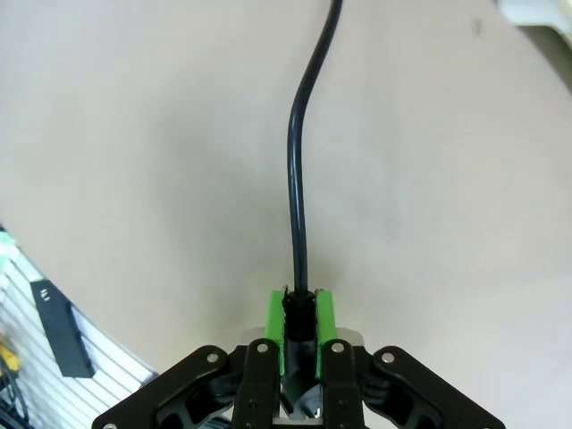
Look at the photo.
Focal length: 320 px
Prompt: What's the depth of pixel (71,225) in this frame (millimetres)? Reply in plain English.
Response: Somewhere near 200mm.

Prompt: Is pixel (385,25) at less than 400mm from the camera? (yes/no)
Response: yes

Prompt: How far back from the lens is pixel (201,239) (millimetres)? Reply in plain English.
Response: Approximately 202mm.

Prompt: What is the true 3D distance from pixel (201,239) to pixel (277,364) (millimetres)? Reply in plain English.
Response: Around 125mm, point to point.

